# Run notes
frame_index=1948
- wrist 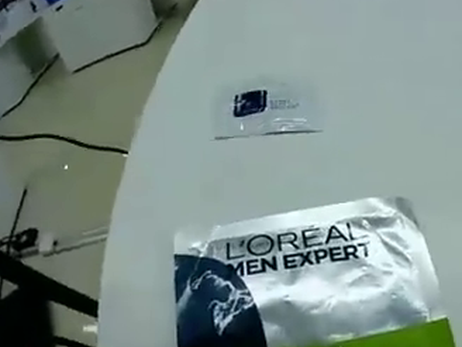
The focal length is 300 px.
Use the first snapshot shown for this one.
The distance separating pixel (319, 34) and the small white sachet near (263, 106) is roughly 123 millimeters.
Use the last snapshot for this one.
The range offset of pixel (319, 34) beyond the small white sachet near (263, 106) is 61 millimeters.
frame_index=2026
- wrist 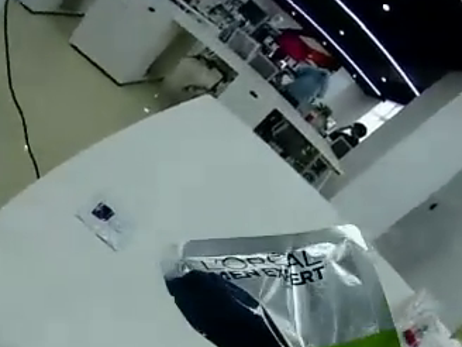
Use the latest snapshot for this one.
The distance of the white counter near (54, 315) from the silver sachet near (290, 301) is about 201 millimeters.
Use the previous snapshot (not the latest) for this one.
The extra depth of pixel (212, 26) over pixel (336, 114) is 138 millimeters.
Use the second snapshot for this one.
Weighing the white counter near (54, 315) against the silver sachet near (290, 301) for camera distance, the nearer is the silver sachet.
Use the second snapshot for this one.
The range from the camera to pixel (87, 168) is 355 millimeters.
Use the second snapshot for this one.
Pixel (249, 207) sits 587 millimeters from the camera.
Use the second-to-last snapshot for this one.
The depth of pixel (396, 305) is 100 millimeters.
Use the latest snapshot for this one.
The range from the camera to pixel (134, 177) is 411 millimeters.
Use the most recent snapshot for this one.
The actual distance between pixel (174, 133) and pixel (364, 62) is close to 6047 millimeters.
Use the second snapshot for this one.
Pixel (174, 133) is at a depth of 604 millimeters.
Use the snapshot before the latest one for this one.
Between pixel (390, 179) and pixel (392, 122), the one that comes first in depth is pixel (390, 179).
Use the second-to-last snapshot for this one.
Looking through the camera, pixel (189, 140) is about 192 millimeters away.
